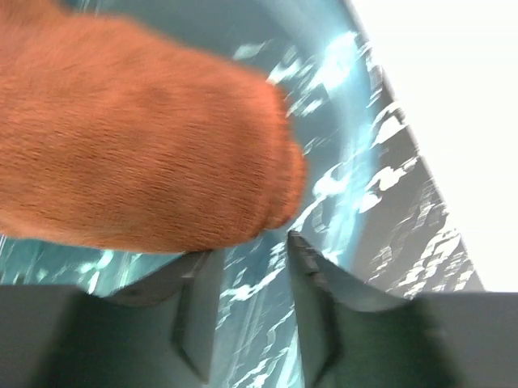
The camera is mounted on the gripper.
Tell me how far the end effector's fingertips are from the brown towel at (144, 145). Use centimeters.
6.5 cm.
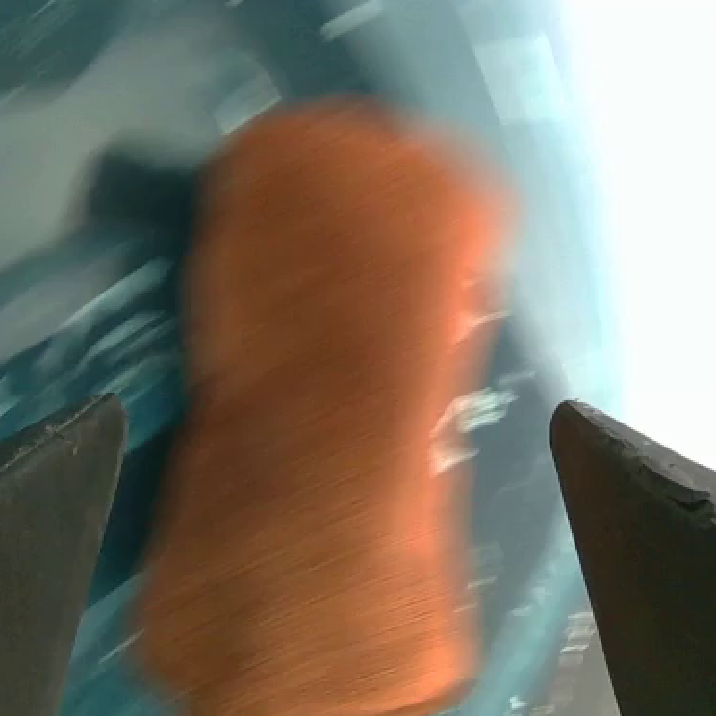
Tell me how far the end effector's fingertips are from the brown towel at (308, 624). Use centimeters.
5.9 cm.
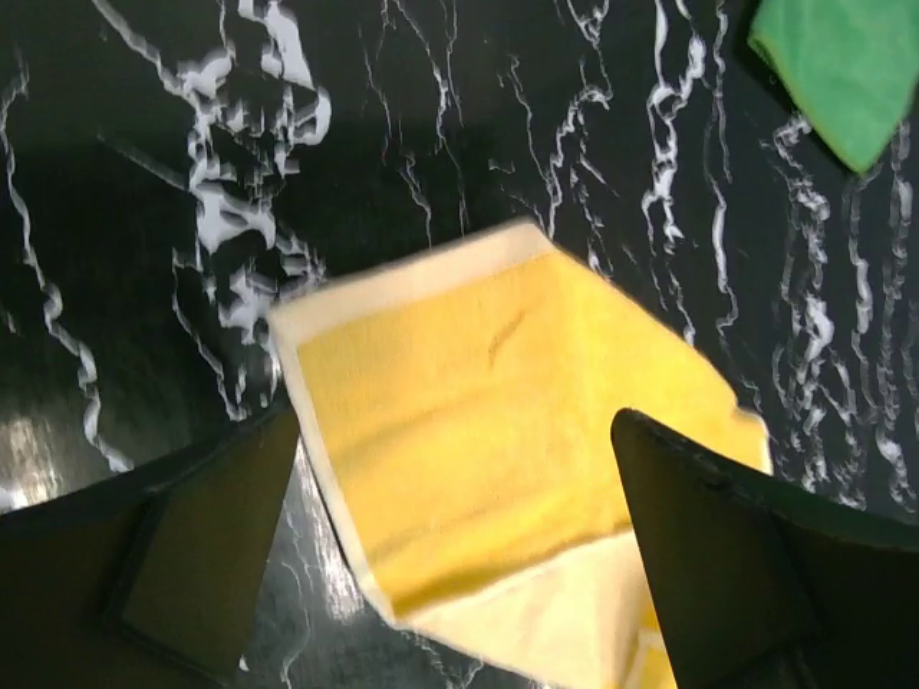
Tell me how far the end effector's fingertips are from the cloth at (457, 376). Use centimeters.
10.2 cm.
